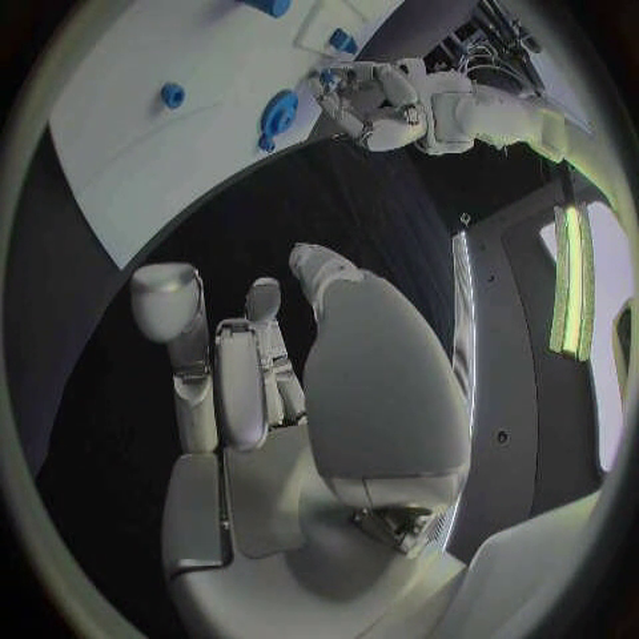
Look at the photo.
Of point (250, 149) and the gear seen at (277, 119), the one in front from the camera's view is the gear seen at (277, 119).
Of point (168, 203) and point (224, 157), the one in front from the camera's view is point (168, 203).
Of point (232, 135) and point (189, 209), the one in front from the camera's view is point (232, 135).
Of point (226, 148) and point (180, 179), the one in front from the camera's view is point (180, 179).
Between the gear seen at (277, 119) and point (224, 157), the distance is 8.1 centimetres.
